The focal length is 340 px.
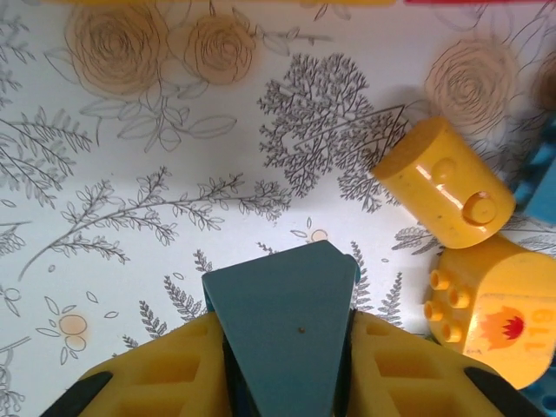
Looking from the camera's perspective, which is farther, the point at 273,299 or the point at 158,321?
the point at 158,321

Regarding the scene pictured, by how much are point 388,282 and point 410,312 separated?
0.067 feet

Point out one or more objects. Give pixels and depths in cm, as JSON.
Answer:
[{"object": "tabletop", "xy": [130, 129], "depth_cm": 14.2}, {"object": "blue brick", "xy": [282, 321], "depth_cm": 7.6}, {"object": "yellow cylinder", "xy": [443, 182], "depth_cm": 12.2}, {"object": "orange brick", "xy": [496, 321], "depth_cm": 13.4}]

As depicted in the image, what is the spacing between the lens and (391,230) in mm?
157

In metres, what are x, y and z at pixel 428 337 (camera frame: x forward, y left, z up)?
(0.170, -0.075, -0.065)

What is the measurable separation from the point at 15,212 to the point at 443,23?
0.656 ft

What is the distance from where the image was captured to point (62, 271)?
155mm

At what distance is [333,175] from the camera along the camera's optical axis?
0.150m

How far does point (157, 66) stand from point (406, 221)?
0.127 metres

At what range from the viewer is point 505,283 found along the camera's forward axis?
0.427ft

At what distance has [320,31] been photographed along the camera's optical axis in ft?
0.446

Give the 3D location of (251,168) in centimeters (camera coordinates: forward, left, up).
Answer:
(14.8, 1.3, 1.8)

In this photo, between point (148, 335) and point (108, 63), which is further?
point (148, 335)

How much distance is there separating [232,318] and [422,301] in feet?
0.397

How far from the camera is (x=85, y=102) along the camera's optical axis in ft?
0.456

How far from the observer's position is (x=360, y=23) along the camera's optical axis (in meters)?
0.136

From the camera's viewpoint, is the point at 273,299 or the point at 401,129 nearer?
the point at 273,299

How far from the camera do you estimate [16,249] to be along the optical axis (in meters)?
0.152
